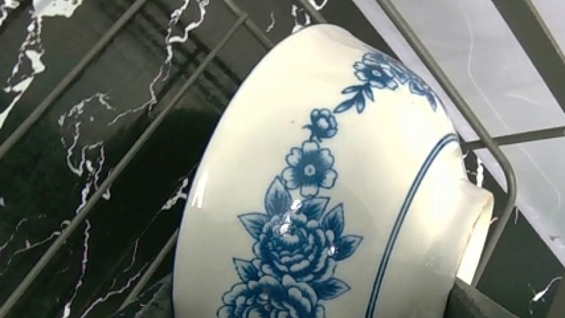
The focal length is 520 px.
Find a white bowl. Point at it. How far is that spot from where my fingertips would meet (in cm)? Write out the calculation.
Where the fingertips would meet: pixel (313, 286), depth: about 14.9 cm
White bowl: pixel (336, 219), depth: about 11.2 cm
Ahead = object depth - fingertip depth = 11.2 - 14.9 = -3.7 cm
Right of the fingertips: about 0.5 cm
Down from the fingertips: about -1.9 cm
Total distance = sqrt(ahead^2 + right^2 + down^2) = sqrt((-3.7)^2 + 0.5^2 + (-1.9)^2) = 4.2 cm
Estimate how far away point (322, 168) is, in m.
0.11
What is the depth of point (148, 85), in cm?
20.3
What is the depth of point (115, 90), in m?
0.20
